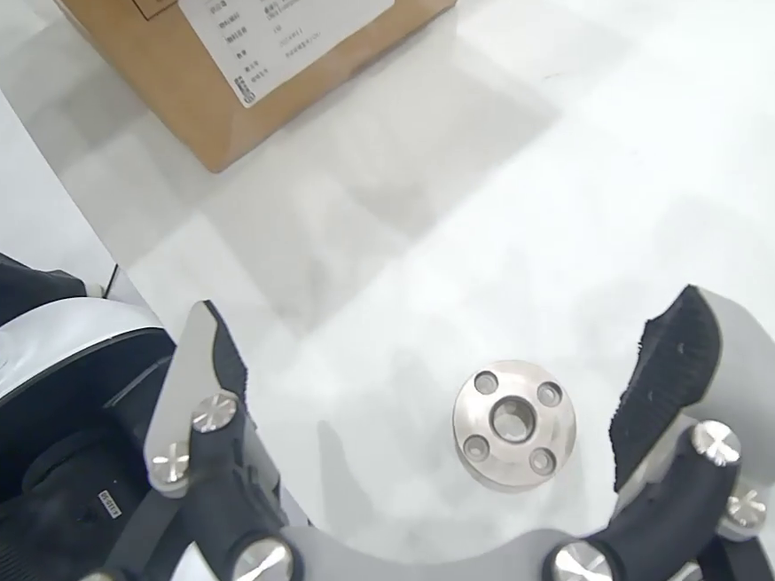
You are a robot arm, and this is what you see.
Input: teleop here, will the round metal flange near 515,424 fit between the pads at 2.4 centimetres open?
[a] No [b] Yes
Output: a
